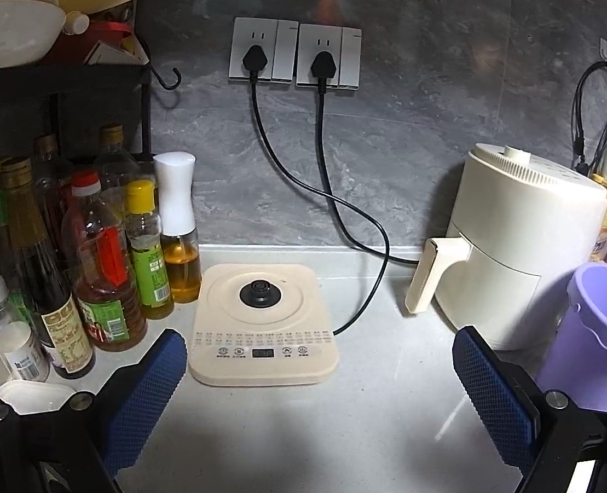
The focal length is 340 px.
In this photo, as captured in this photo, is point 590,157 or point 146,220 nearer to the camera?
point 146,220

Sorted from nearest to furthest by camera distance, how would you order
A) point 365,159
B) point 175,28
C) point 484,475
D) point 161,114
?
1. point 484,475
2. point 175,28
3. point 161,114
4. point 365,159

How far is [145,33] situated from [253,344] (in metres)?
0.435

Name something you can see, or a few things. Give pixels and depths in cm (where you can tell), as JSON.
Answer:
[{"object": "wall sockets", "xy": [296, 57], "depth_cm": 40.0}, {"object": "tabletop", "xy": [318, 462], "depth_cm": 27.3}, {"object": "black power cords", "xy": [346, 231]}]

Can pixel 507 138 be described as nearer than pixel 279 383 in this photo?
No

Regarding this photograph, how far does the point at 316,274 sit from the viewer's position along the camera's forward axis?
0.554 m

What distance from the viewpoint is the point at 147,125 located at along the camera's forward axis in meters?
0.409

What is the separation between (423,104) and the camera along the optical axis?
45.5cm

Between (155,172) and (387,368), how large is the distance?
1.239 feet

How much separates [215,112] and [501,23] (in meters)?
0.484

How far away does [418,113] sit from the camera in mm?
461

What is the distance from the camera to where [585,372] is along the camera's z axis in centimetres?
23.9

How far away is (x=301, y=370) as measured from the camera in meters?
0.346

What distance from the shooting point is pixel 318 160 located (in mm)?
480

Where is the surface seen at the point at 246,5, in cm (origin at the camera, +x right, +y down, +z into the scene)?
(-8.0, -32.0, 36.0)

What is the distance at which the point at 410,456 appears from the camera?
276 millimetres

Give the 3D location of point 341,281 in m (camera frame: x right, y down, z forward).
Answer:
(0.062, 0.058, 0.553)

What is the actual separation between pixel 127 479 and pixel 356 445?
22.6 centimetres
